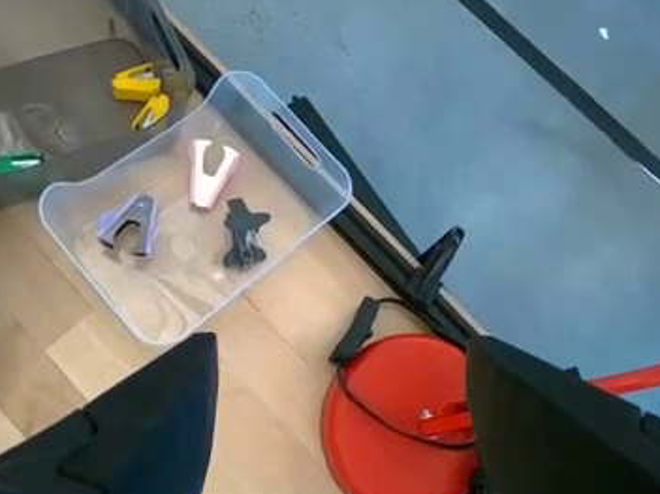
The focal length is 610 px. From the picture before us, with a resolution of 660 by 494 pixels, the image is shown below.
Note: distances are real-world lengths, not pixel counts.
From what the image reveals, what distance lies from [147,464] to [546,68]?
2015 mm

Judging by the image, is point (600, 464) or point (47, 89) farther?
point (47, 89)

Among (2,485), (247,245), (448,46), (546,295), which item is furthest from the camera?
(448,46)

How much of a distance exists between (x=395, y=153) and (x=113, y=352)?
1.262 metres

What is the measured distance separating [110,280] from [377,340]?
21.6 centimetres

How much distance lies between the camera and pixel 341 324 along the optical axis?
0.508 metres

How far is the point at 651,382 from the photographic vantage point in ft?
1.140

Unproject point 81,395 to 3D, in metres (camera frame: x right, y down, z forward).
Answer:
(-0.183, 0.109, 0.435)

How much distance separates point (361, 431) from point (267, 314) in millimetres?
117

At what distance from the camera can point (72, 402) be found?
431mm

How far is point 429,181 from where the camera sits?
162.3 cm

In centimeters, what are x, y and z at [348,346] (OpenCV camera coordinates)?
(1.4, 7.6, 46.9)

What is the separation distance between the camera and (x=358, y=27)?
5.725 feet

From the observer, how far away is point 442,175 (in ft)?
5.378

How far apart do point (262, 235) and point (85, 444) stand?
45.0cm

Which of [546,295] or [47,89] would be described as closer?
[47,89]

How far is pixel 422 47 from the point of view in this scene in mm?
1779

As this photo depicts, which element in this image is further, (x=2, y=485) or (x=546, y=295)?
(x=546, y=295)

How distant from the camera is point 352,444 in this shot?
17.79 inches

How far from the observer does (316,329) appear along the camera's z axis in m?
0.500

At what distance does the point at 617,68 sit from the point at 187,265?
1.879 m

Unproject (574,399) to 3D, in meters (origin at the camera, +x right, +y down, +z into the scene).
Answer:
(0.031, 0.020, 0.080)

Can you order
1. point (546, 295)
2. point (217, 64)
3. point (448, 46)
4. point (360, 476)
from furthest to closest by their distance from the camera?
point (448, 46) → point (546, 295) → point (217, 64) → point (360, 476)
